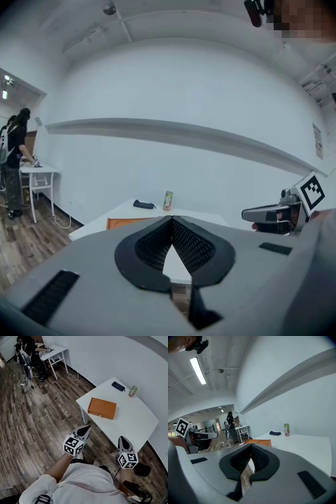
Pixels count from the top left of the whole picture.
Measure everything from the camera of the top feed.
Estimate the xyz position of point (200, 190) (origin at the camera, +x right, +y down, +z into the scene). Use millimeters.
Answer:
(309, 221, 923)

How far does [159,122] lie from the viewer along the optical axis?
2.821 ft

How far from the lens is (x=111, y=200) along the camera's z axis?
3.391ft

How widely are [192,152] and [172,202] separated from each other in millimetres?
530

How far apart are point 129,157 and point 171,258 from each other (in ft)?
3.102

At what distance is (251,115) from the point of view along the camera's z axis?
71.6 centimetres

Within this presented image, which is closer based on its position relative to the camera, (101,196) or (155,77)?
(155,77)

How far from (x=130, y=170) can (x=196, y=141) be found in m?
0.740

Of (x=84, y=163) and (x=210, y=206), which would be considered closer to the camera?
(x=210, y=206)

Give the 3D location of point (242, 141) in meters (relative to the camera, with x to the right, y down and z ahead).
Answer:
(0.755, -0.267, 0.855)

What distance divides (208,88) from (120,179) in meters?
1.307

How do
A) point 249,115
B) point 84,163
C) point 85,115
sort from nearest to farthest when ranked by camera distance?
point 249,115, point 85,115, point 84,163

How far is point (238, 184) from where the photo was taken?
0.878 metres

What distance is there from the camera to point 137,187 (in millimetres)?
996

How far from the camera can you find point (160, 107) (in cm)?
81.9

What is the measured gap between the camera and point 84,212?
1.086 m

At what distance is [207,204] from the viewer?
2.988ft
